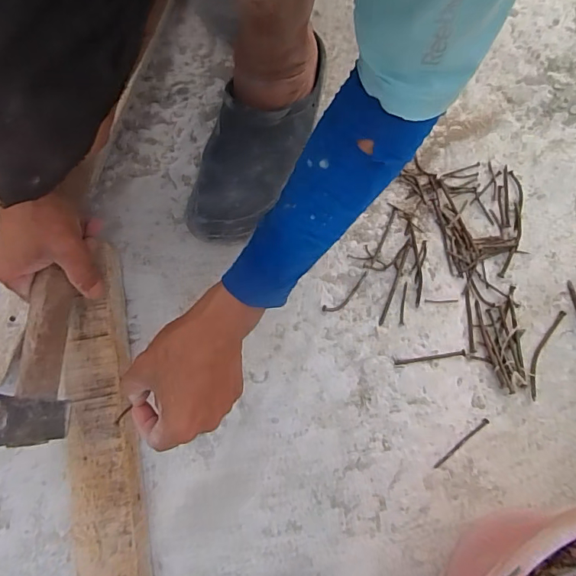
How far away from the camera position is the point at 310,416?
1.528 feet

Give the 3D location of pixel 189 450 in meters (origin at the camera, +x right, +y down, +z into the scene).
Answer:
(-0.101, 0.165, 0.463)

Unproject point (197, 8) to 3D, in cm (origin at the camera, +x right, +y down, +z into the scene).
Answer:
(-11.2, -34.7, 52.7)

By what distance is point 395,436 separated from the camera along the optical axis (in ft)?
1.513

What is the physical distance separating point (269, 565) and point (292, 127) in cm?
44.4

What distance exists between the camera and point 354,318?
48.4 centimetres

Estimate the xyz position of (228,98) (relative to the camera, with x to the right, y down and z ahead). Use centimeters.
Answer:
(-6.0, -19.4, 43.8)

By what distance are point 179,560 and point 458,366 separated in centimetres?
34.0

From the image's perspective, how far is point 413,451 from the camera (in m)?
0.457

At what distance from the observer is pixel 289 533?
1.480 ft

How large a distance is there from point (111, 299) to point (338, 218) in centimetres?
26.3

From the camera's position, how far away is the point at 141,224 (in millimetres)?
506

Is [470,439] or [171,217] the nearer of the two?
[470,439]

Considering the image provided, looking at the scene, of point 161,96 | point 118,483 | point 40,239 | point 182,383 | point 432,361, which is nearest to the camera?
point 182,383

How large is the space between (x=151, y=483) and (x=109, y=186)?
0.327 metres

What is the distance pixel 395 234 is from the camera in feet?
1.625

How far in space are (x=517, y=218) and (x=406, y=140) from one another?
0.880ft

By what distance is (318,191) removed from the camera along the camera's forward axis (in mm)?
313

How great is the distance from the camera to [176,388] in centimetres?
33.8

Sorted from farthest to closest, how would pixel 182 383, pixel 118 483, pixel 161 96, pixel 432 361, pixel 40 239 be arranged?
pixel 161 96 > pixel 432 361 > pixel 118 483 > pixel 40 239 > pixel 182 383

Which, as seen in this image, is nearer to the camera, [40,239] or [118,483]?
[40,239]

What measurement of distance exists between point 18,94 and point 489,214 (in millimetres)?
461

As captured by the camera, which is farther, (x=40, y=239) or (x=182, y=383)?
(x=40, y=239)
